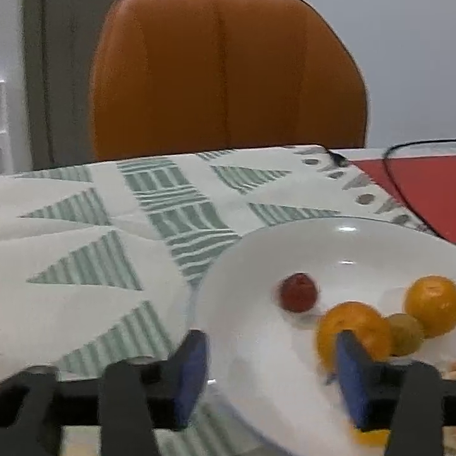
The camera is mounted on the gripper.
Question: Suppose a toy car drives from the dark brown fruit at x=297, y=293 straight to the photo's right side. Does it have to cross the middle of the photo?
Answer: No.

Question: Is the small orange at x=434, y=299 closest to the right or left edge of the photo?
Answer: Right.

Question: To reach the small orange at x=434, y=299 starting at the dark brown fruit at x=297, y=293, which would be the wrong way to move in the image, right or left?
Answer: Left.

